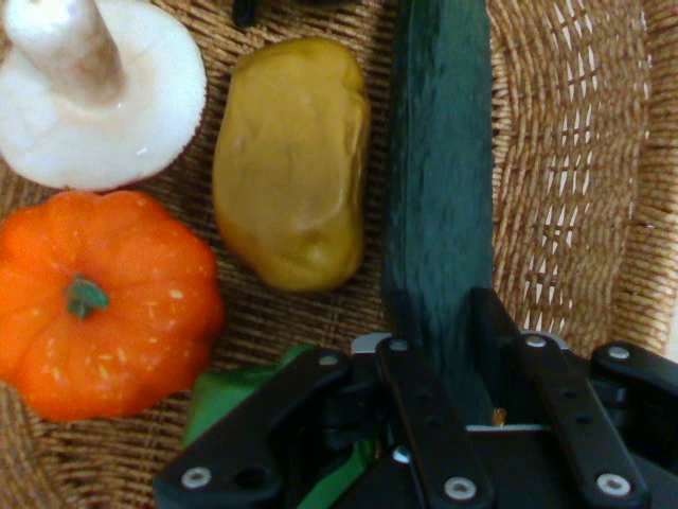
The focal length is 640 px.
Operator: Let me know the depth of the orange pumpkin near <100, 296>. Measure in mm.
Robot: Somewhere near 188 mm.
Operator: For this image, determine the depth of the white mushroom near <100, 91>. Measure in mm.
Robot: Maybe 222 mm.
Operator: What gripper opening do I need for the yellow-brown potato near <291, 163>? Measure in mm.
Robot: About 52 mm, judging by the image.
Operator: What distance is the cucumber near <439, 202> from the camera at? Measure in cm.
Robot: It's roughly 21.0 cm from the lens.
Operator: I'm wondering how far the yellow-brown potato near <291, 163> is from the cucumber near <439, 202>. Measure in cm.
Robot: That's roughly 5.1 cm.
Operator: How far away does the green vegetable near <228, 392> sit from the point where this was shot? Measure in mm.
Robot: I'd say 195 mm.
